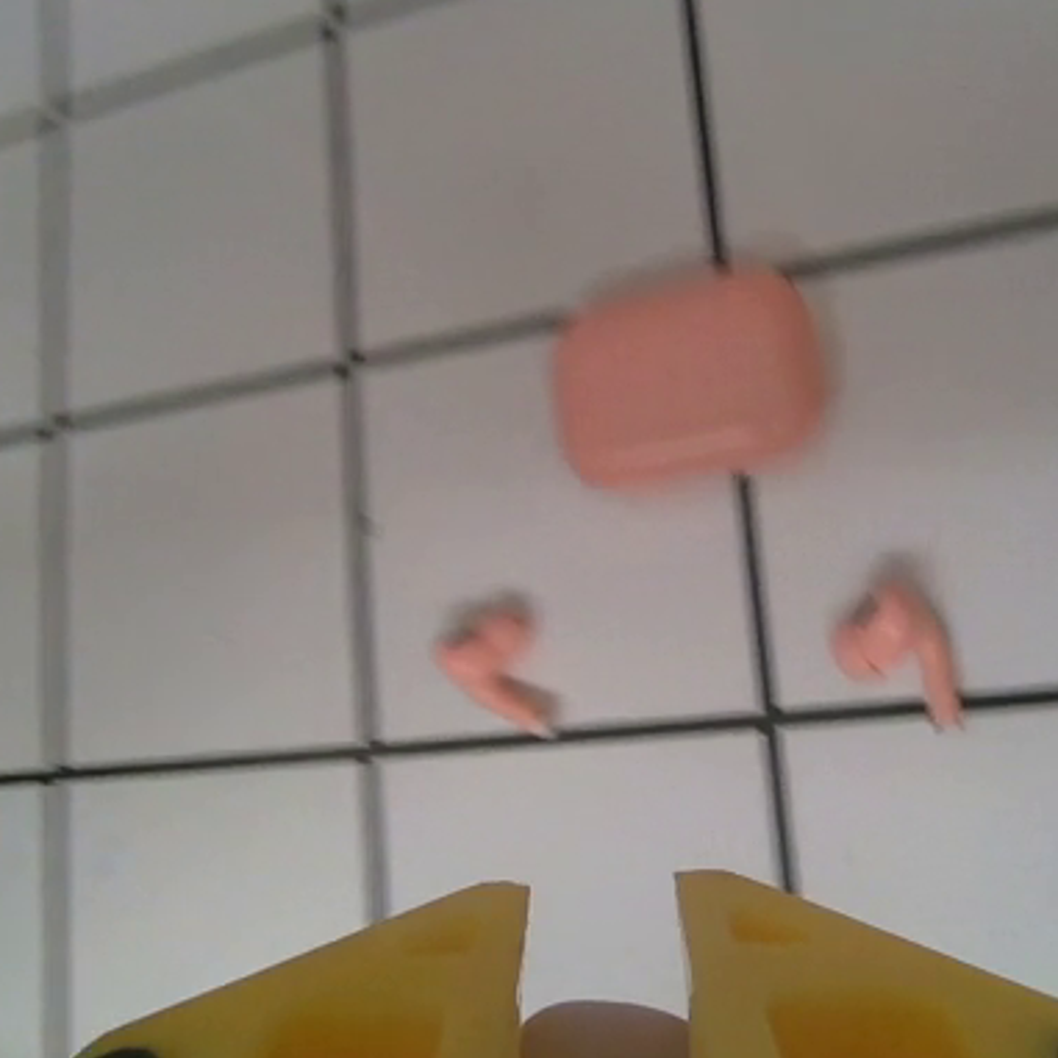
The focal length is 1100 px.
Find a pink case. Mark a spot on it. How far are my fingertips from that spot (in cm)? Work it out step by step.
Where the fingertips would meet: pixel (603, 935), depth ≈ 9.3 cm
Pink case: pixel (695, 373), depth ≈ 23.4 cm
Forward = object depth - fingertip depth = 23.4 - 9.3 = 14.1 cm
Right of the fingertips ≈ 2.3 cm
Down from the fingertips ≈ -6.8 cm
Straight-line distance = √(forward² + right² + down²) = √(14.1² + 2.3² + (-6.8)²) = 15.8 cm
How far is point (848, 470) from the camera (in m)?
0.241
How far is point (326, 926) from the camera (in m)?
0.269
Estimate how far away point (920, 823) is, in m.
0.226
